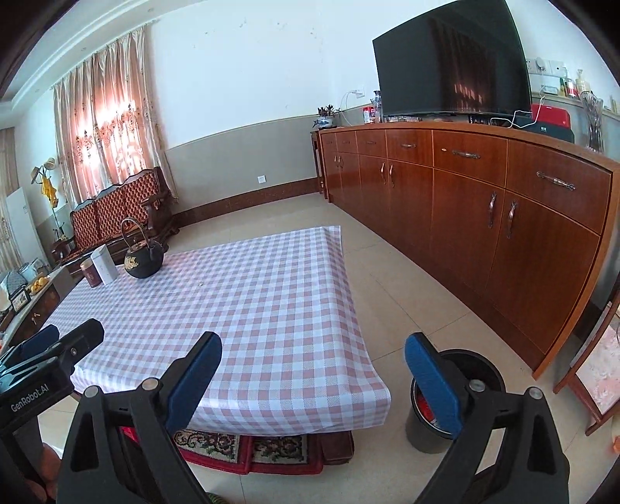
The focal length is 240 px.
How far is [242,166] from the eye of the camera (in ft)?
8.34

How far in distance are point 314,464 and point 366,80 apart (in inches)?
101.11

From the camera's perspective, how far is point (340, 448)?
0.41 metres

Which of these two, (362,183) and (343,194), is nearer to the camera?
(362,183)

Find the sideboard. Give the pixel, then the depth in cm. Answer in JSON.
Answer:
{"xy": [484, 217], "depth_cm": 69.9}

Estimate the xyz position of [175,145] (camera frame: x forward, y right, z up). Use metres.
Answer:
(2.183, -1.608, 1.431)

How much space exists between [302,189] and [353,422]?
2.84 meters

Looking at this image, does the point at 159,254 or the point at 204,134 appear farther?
the point at 204,134

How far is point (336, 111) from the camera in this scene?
2.24m

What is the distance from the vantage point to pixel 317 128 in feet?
8.17

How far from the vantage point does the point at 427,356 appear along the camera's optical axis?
0.297 feet

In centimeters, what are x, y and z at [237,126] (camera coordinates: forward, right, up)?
(229.8, -86.5, 161.9)

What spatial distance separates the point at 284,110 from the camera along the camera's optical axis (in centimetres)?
234.1

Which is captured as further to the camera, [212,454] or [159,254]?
[159,254]

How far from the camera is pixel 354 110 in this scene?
1.94 m

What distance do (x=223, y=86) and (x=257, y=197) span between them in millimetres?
1494

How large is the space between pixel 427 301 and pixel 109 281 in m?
1.34

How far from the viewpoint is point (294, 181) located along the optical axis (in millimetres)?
2788
